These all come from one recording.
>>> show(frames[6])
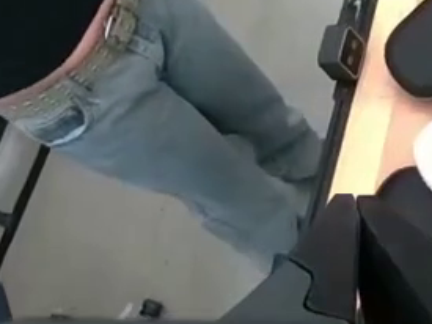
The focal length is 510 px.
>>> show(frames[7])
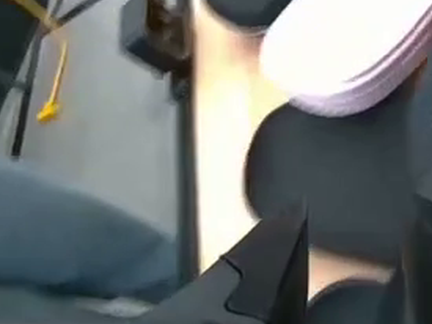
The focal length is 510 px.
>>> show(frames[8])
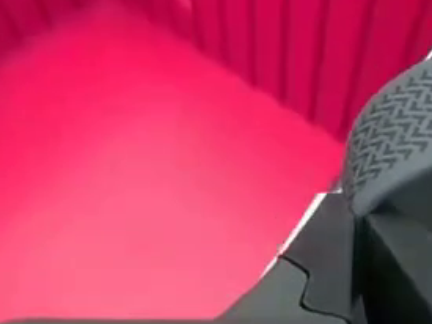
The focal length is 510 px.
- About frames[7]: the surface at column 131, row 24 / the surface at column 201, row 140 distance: 0.1 metres.
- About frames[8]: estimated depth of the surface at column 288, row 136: 0.4 metres.
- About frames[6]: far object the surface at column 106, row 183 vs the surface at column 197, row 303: The surface at column 106, row 183.
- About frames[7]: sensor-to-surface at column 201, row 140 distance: 0.4 metres.
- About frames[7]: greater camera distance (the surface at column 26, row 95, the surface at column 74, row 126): The surface at column 26, row 95.
